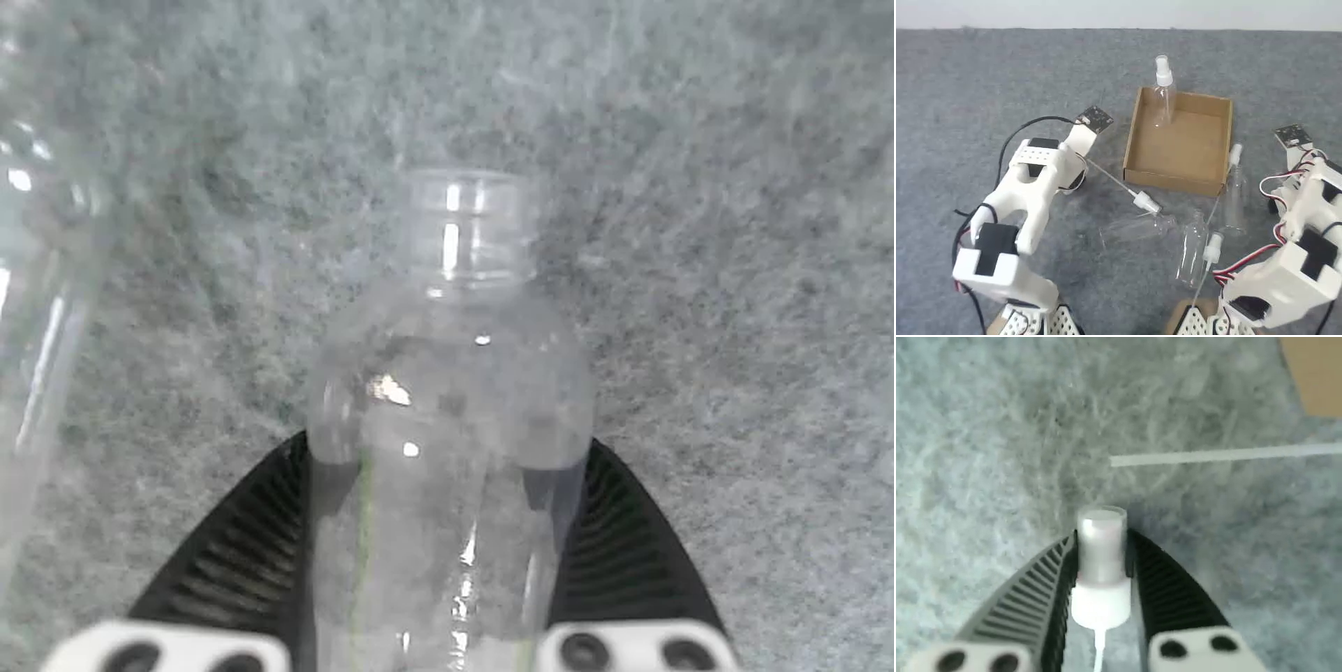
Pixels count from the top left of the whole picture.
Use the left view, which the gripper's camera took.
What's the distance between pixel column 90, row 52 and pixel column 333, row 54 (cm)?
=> Approx. 4.1 cm
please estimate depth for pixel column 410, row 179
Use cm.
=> Approx. 11.8 cm
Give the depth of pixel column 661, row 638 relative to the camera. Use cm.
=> Approx. 8.0 cm
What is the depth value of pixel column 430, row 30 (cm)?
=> Approx. 10.9 cm
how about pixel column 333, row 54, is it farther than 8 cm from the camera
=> Yes
